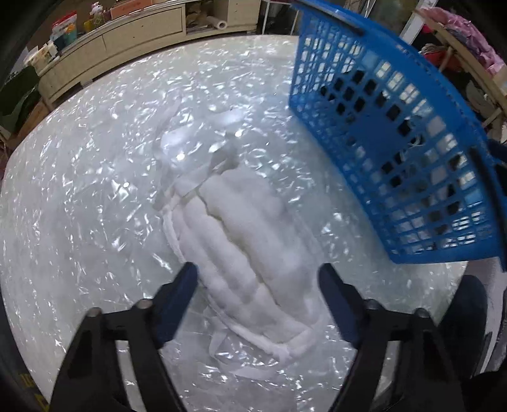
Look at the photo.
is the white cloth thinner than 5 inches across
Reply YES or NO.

YES.

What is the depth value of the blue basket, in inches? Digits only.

3

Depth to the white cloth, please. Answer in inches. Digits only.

5

